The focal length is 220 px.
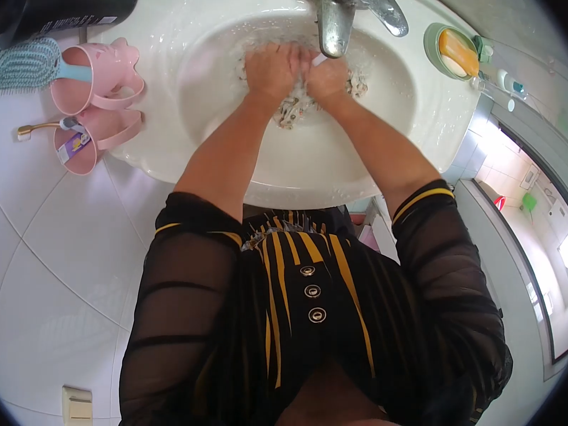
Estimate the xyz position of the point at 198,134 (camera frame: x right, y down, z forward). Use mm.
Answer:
(-144, -133, 329)

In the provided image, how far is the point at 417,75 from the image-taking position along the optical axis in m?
0.264

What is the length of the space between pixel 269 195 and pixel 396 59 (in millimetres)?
343

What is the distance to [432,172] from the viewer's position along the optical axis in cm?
21.8

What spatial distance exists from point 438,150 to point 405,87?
0.166 meters

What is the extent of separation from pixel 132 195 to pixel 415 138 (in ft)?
2.126

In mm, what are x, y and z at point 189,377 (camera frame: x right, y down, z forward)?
(-65, 118, 111)

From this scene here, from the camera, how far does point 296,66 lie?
0.301 meters

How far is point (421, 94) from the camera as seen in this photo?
289mm

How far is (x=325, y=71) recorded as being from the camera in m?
0.297

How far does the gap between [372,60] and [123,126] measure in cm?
44.7

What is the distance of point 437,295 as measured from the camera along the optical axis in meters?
0.154

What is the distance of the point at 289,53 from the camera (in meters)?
0.287

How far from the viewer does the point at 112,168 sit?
0.352 metres

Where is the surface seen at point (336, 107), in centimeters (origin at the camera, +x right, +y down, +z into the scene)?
(8.7, -17.1, 31.9)

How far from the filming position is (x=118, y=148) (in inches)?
11.69
